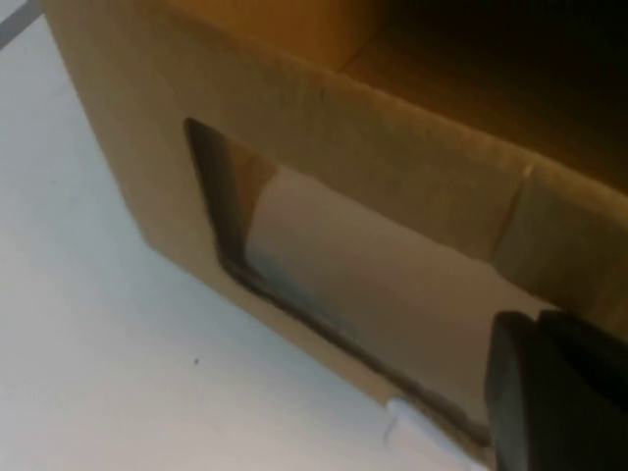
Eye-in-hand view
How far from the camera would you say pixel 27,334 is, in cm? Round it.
40
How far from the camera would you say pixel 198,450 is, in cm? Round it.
36
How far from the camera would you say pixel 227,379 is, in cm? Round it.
39
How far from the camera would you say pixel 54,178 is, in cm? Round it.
47
